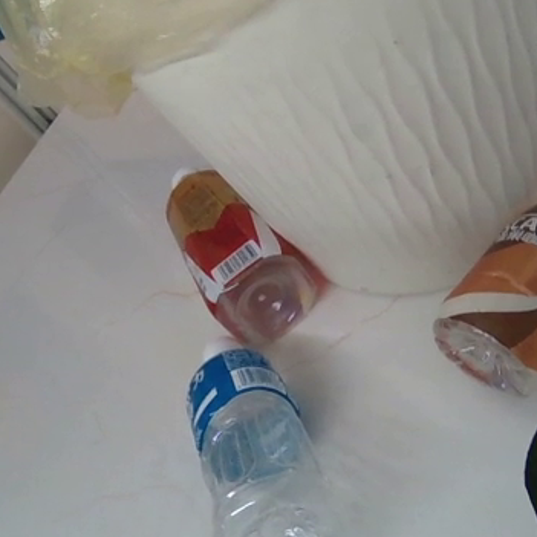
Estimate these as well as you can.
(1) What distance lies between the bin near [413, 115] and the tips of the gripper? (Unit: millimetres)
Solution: 206
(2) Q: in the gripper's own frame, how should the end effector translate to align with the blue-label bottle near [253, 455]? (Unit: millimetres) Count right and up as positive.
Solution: 10, -166
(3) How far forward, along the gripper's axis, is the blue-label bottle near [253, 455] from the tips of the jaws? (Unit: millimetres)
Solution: 147
